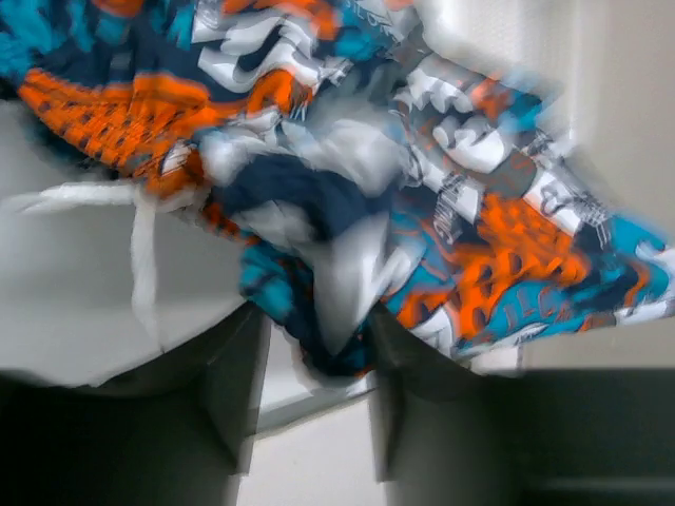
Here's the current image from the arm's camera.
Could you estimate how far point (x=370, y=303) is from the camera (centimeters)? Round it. 12 cm.
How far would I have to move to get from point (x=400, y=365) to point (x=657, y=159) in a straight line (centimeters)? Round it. 86 cm.
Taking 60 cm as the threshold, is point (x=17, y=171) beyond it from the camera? No.
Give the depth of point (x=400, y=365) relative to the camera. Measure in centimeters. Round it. 8 cm.
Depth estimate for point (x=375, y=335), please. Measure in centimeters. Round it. 10 cm.
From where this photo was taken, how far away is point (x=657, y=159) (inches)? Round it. 28 in.
